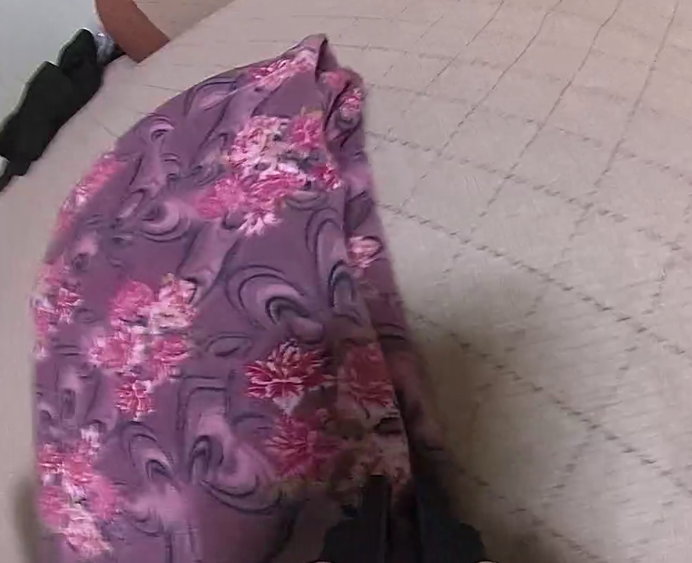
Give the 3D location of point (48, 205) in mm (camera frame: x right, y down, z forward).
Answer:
(-416, -130, 487)

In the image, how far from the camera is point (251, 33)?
1.306 feet

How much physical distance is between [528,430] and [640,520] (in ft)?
0.171

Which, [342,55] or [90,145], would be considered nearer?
[342,55]

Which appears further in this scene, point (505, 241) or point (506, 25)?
point (506, 25)

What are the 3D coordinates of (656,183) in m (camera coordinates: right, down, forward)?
(0.129, -0.050, 0.145)

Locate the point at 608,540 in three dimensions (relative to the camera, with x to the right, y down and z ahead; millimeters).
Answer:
(85, 81, 100)

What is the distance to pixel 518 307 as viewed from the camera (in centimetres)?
15.1

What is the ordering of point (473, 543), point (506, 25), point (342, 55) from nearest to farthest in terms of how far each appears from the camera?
point (473, 543), point (506, 25), point (342, 55)

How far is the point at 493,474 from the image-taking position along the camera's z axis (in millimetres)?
129

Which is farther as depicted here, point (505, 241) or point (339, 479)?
point (505, 241)

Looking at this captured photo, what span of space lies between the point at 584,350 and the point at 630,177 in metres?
0.083

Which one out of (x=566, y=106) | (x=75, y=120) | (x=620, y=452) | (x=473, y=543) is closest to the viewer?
(x=473, y=543)

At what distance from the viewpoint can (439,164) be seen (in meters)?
0.199

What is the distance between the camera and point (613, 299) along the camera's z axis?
0.135 m

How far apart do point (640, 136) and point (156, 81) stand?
1.762 feet

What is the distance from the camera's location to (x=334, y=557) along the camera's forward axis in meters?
0.075

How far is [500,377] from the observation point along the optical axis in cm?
14.3

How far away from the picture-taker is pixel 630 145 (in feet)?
0.516

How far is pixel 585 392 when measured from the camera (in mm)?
127

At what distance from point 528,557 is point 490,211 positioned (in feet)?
0.452

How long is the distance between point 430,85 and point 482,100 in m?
0.037

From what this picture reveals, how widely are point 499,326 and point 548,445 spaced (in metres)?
0.048
